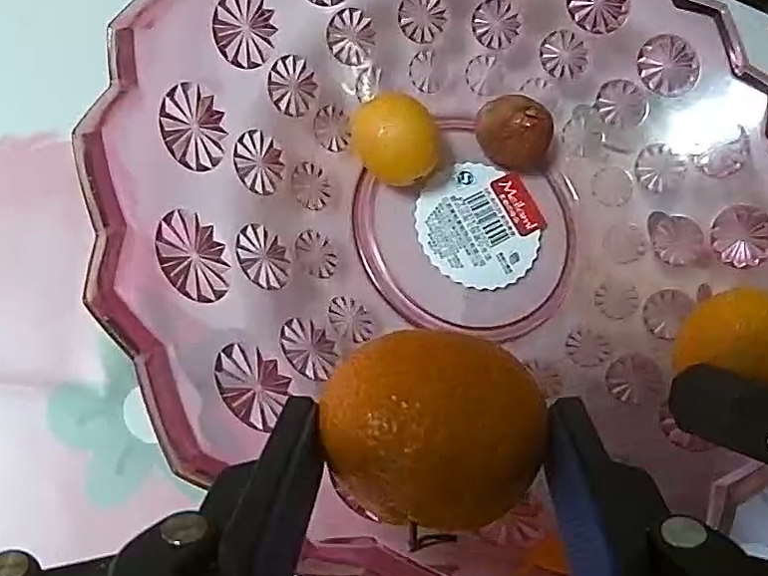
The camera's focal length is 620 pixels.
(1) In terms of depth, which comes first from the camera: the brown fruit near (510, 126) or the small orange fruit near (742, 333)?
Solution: the small orange fruit
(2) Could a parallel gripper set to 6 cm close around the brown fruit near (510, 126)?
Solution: yes
